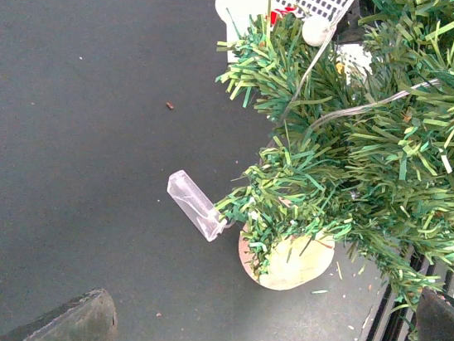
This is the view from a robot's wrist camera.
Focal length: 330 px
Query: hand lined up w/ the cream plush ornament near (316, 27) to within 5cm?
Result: No
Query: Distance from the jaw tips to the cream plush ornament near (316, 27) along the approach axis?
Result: Looks like 5.0in.
